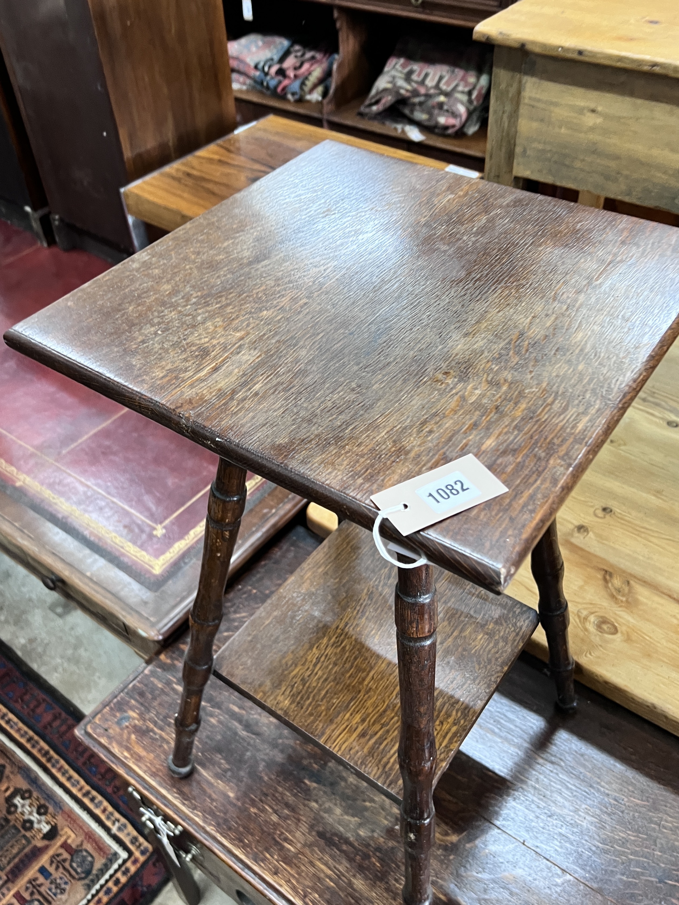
Now find how far point column 371, row 165 is from the folded textile at column 434, row 86.
[A] 1.43 m
[B] 2.49 m
Answer:
[A]
Range to point column 371, row 165?
[A] 1.46 m
[B] 0.75 m
Answer:
[A]
Distance between point column 192, row 177 and point column 591, row 286 please
[A] 0.53 m
[B] 0.78 m
[C] 1.15 m
[D] 0.36 m
Answer:
[C]
How far back from the lens is the folded textile at column 434, row 86?
[A] 2.78 m
[B] 5.31 m
[C] 10.14 m
Answer:
[A]
